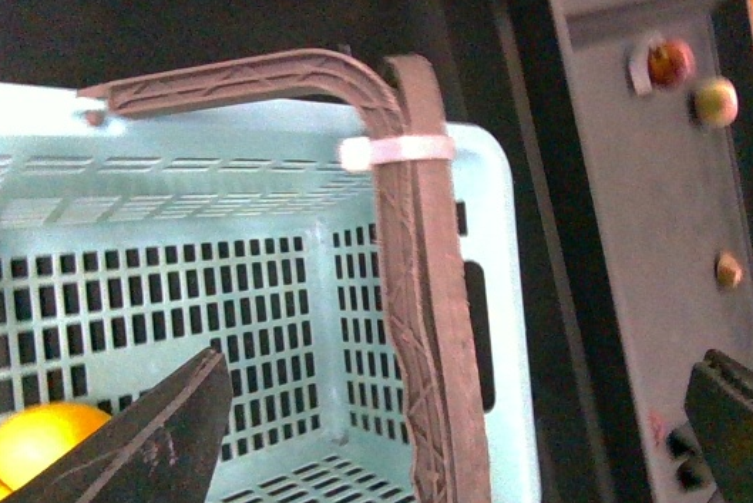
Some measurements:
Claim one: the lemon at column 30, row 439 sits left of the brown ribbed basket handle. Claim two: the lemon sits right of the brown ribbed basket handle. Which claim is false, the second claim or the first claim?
the second claim

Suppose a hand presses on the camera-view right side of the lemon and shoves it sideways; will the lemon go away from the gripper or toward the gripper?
away from the gripper

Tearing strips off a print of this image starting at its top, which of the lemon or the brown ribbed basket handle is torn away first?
the brown ribbed basket handle

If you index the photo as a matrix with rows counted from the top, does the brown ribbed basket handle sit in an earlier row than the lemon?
yes

